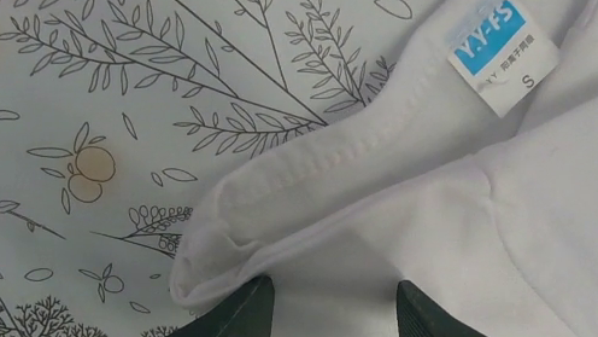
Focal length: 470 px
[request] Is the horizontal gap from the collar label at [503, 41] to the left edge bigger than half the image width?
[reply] yes
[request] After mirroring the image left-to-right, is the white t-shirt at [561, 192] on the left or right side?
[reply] left
